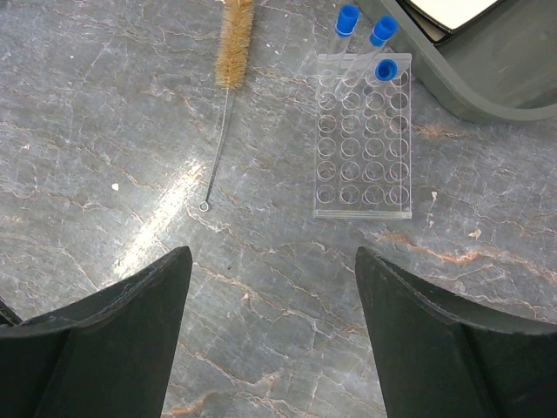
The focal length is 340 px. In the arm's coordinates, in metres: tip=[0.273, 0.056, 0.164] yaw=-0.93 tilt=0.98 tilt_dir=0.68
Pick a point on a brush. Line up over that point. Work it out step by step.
Brush: pixel (235, 34)
Where the gripper would land: (283, 252)
Gap right in the image ≈ -0.040 m
Gap up in the image ≈ 0.192 m
Image right, in the arm's axes = (cos(yaw), sin(yaw)) = (cos(-0.93), sin(-0.93)) = (0.598, -0.802)
Image up, in the arm's axes = (-sin(yaw), cos(yaw)) = (0.802, 0.598)
Move = gap right · image right + gap up · image up = -0.040 · (0.598, -0.802) + 0.192 · (0.802, 0.598) = (0.130, 0.147) m
Goal = tip + move = (0.273, 0.056) + (0.130, 0.147) = (0.403, 0.203) m
Distance to move = √(0.130² + 0.147²) = 0.196 m
Lined up before moving (within 0.02 m)? 0.196 ≥ 0.02, so no
